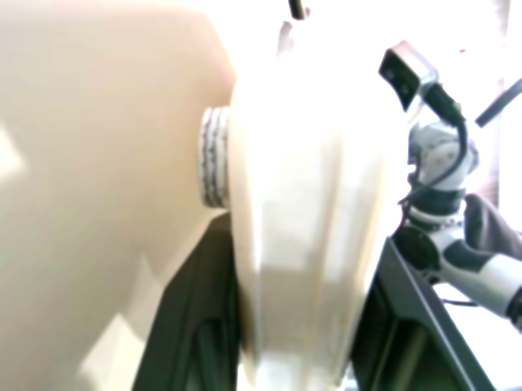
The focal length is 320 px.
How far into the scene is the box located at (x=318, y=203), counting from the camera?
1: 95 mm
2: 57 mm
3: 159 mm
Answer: 2
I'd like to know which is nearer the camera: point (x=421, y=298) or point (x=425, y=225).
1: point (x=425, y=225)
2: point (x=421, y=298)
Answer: 2
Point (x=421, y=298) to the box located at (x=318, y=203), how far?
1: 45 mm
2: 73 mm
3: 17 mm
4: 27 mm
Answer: 4
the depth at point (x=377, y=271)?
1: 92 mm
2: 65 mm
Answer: 2
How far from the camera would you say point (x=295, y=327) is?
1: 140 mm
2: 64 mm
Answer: 2
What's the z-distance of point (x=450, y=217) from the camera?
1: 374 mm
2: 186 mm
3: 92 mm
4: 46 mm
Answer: 1
